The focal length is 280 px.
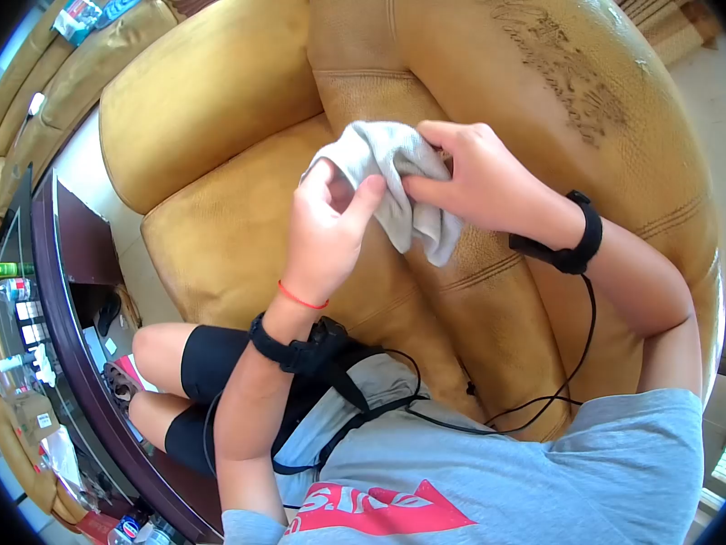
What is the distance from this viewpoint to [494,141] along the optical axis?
184mm

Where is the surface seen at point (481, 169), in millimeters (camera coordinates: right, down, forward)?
(84, -73, 177)

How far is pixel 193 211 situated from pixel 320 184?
1.517ft

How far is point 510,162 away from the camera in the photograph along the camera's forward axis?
0.588ft

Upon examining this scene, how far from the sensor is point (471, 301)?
1.511ft

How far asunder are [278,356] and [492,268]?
1.165ft

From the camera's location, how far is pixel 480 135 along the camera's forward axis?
179 mm

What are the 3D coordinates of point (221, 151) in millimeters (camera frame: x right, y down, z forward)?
(-327, -276, 538)

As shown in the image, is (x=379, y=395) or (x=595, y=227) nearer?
(x=595, y=227)

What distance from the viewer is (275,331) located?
235 millimetres

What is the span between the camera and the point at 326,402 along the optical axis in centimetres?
39.3

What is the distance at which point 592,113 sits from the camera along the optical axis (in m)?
0.172

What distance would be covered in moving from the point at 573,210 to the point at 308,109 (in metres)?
0.596

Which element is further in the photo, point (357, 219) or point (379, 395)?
point (379, 395)

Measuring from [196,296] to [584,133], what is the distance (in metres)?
0.718

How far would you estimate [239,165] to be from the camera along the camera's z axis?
55.0cm

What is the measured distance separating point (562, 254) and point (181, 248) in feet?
2.179

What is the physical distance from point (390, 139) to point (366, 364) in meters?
0.350

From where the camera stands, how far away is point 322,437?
380mm

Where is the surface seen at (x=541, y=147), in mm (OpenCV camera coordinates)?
(198, -139, 240)
